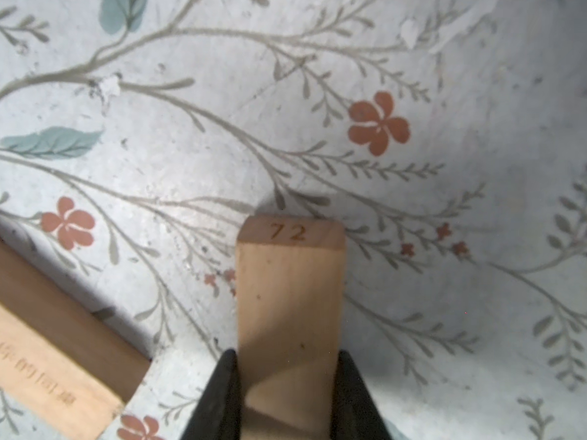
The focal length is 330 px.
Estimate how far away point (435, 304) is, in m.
0.091
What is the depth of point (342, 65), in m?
0.077
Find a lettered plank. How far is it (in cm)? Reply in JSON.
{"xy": [290, 252], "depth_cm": 7.4}
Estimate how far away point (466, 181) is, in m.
0.082
